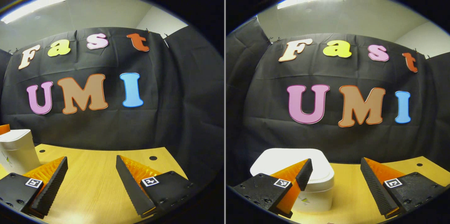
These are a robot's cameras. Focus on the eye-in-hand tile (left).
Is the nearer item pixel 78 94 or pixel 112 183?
pixel 112 183

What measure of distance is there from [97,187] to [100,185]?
2.1 cm

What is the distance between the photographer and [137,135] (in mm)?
768

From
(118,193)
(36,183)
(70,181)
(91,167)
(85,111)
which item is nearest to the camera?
(36,183)

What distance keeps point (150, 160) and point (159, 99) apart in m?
0.49

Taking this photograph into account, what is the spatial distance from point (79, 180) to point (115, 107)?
0.59m

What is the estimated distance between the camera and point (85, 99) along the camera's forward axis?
2.469ft

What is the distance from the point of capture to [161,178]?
7.0 cm

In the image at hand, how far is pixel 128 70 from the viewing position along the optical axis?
2.439ft

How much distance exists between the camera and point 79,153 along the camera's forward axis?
0.64 meters

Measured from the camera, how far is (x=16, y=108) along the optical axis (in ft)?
2.43

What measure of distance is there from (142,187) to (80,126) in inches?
29.92

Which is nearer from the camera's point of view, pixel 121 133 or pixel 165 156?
pixel 165 156

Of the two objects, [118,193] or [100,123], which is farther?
[100,123]

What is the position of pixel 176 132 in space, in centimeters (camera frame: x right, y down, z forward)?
(57.2, 17.6, 74.4)

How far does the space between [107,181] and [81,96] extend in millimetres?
665

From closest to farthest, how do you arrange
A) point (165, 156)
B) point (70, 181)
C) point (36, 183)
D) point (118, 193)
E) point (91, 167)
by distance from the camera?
point (36, 183), point (118, 193), point (70, 181), point (91, 167), point (165, 156)

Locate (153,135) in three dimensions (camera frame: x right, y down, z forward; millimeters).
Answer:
(340, 199, 762)

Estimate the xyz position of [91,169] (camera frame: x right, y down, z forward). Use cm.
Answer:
(-9.7, 34.9, 46.7)

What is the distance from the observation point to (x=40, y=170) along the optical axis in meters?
0.08

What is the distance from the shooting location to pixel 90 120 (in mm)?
768

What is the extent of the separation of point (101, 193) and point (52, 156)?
1.525ft

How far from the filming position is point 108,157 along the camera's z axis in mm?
606
